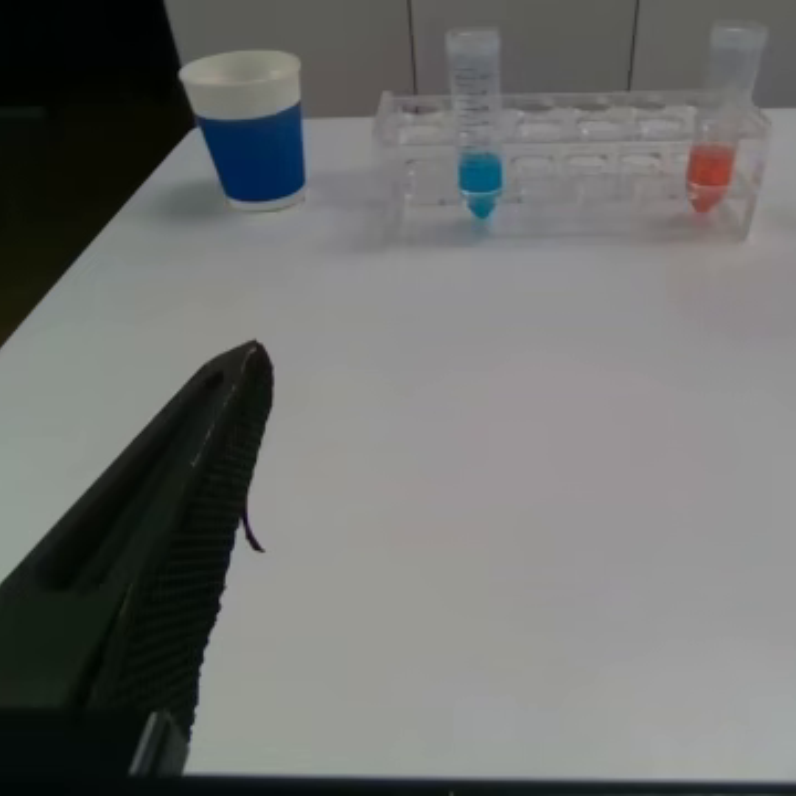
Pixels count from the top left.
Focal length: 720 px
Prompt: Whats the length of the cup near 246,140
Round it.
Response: 11 centimeters

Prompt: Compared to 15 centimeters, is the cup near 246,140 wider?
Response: No

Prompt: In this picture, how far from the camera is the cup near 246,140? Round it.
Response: 47 centimeters

